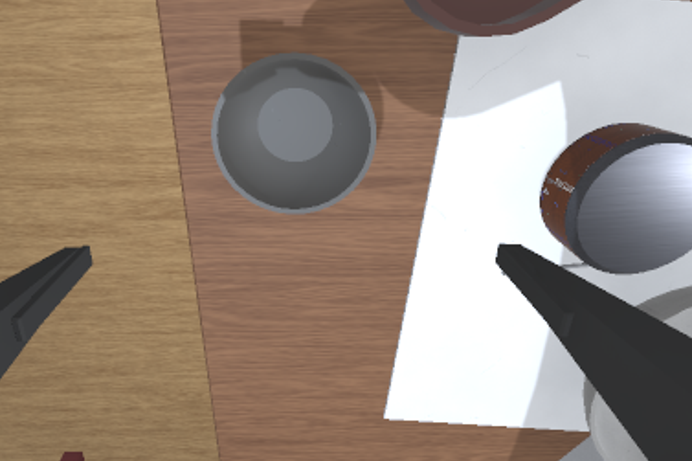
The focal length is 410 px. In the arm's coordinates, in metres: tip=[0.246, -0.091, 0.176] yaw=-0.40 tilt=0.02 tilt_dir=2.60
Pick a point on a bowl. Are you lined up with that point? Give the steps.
Bowl: pixel (294, 133)
Spot straight below the gripper: (301, 128)
Error right in the picture ~ -0.004 m
Error up in the picture ~ -0.003 m
Picture right, in the arm's axes = (cos(yaw), sin(yaw)) = (cos(-0.40), sin(-0.40)) = (0.921, -0.389)
Picture up, in the arm's axes = (-sin(yaw), cos(yaw)) = (0.389, 0.921)
Move = error right * picture right + error up * picture up = -0.004 * (0.921, -0.389) + (-0.003) * (0.389, 0.921) = (-0.005, -0.001) m
New position = tip + move = (0.246, -0.091) + (-0.005, -0.001) = (0.241, -0.092) m
Distance to move = sqrt((-0.005)**2 + (-0.001)**2) = 0.005 m
Lined up (within 0.02 m)? 0.005 < 0.02, so yes
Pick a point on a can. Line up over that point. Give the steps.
Can: pixel (632, 197)
Spot straight below the gripper: (301, 128)
Error right in the picture ~ 0.178 m
Error up in the picture ~ -0.028 m
Picture right, in the arm's axes = (cos(yaw), sin(yaw)) = (cos(-0.40), sin(-0.40)) = (0.921, -0.389)
Picture up, in the arm's axes = (-sin(yaw), cos(yaw)) = (0.389, 0.921)
Move = error right * picture right + error up * picture up = 0.178 * (0.921, -0.389) + (-0.028) * (0.389, 0.921) = (0.153, -0.095) m
New position = tip + move = (0.246, -0.091) + (0.153, -0.095) = (0.399, -0.186) m
Distance to move = sqrt(0.153**2 + (-0.095)**2) = 0.180 m
Lined up to begin with (within 0.02 m)? 0.180 >= 0.02, so no
